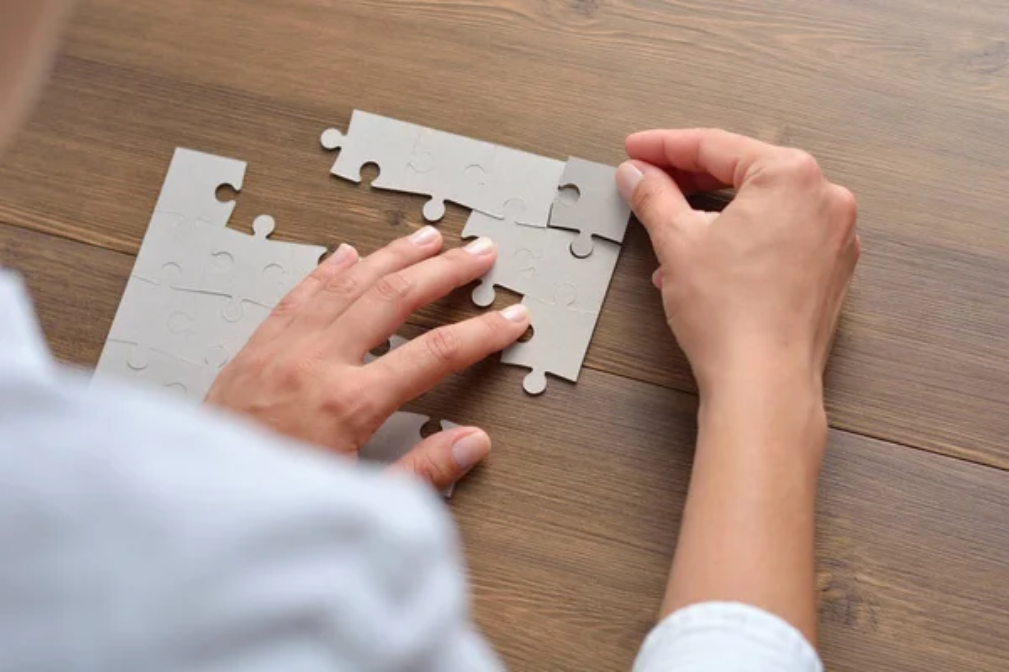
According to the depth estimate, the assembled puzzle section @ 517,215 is 69.6 centimeters from the camera.
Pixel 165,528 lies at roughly 41.4 centimeters from the camera.
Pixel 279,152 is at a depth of 71.9 centimeters.
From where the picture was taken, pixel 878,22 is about 70.1 centimeters away.
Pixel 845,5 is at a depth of 70.5 centimeters.
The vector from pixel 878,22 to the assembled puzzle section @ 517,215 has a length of 18.6 centimeters.
